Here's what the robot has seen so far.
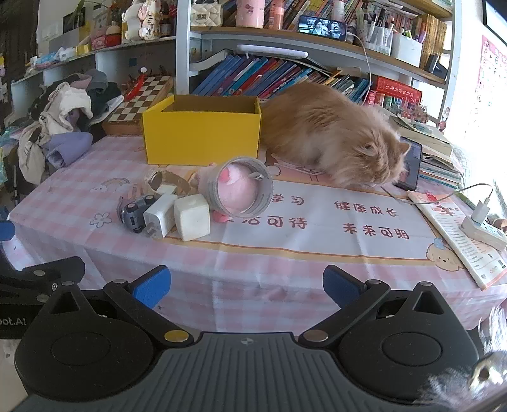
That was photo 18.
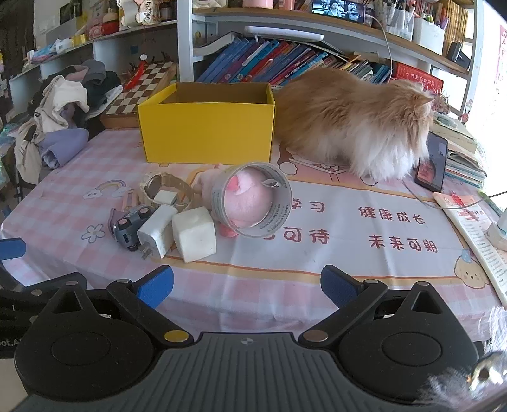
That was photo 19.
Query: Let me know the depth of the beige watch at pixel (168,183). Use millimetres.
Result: Around 346 mm.
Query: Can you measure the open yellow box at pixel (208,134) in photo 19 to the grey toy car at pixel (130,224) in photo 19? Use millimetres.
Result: Around 209 mm.
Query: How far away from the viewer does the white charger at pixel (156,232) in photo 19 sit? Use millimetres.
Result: Around 239 mm.
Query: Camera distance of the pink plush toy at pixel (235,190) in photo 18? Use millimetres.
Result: Around 324 mm.
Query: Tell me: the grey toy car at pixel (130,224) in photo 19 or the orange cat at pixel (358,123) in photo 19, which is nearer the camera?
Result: The grey toy car.
